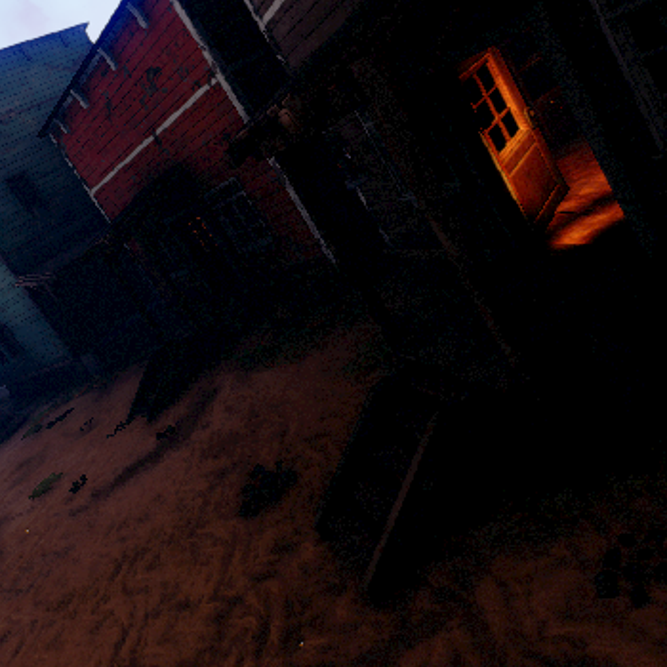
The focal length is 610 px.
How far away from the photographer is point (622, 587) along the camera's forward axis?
4323 millimetres

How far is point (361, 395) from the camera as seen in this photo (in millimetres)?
7985

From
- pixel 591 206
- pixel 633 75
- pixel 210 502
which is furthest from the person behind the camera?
pixel 210 502

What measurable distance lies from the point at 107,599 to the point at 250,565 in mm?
2191

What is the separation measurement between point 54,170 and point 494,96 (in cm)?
1601

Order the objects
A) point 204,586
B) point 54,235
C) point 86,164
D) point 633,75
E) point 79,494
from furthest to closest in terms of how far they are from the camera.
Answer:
point 54,235 > point 86,164 > point 79,494 > point 204,586 > point 633,75

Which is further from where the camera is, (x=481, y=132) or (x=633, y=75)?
(x=481, y=132)

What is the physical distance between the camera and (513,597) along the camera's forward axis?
4.67 meters

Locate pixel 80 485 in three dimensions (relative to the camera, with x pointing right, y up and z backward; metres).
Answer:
(-4.81, -2.83, -11.31)

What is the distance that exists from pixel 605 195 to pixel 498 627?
4.94 metres

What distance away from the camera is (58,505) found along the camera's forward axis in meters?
11.0

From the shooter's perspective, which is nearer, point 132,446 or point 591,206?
point 591,206

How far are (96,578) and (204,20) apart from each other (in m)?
8.99

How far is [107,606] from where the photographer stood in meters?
7.21

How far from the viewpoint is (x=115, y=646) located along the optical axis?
21.4 ft

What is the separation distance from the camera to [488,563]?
198 inches

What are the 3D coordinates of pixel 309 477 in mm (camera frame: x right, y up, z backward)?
(-328, -1654, -7364)

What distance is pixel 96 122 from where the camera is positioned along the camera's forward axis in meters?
13.9

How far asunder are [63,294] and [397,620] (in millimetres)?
17900

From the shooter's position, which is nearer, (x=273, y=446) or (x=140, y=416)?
(x=273, y=446)

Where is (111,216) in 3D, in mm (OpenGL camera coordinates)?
(-6365, 3357, -16489)

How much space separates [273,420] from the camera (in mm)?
8848

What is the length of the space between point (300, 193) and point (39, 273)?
14.6 meters
